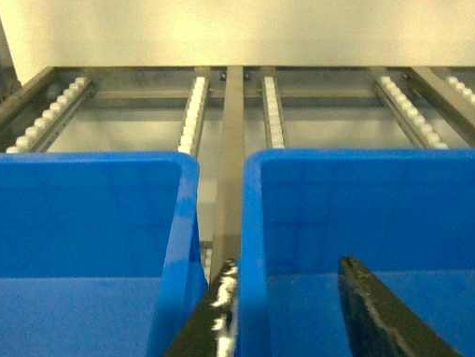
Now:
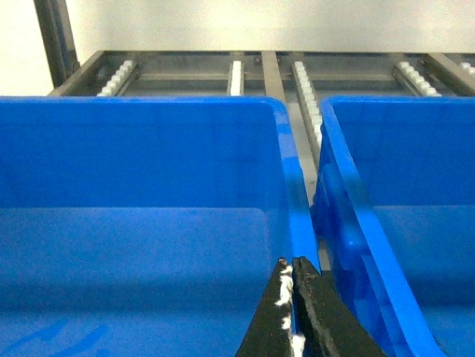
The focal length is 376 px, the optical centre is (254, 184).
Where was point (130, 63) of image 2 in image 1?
[82, 80]
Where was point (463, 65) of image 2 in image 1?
[449, 80]
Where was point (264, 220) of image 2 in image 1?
hidden
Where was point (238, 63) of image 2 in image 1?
[201, 79]
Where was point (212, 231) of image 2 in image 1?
[124, 312]
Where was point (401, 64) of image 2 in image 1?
[382, 80]
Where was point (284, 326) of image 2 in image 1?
on the gripper
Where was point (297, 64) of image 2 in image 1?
[266, 80]
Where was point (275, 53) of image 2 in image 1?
[243, 68]
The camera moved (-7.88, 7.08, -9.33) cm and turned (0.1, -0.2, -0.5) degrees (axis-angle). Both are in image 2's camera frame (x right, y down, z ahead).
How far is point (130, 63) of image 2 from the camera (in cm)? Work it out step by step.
Same point in image 1: (82, 80)
Lens distortion: small
Corrected for the turn = (82, 80) rotated by (-0.1, 0.2, 0.5) degrees = (85, 79)
Parallax in x = 85 - 130 = -45 px
Pixels from centre = 85 - 254 = -169 px
Depth = (focal length * move right - pixels from centre * move ahead) / parallax = (376 * (-7.88) - (-169) * (-9.33)) / (-45) = (-2962.88 - 1576.77) / (-45) = -4539.65 / (-45) = 100.9 cm
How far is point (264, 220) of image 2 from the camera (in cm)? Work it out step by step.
Same point in image 1: hidden, so can't triangulate
Depth by eye ~ 48.6 cm
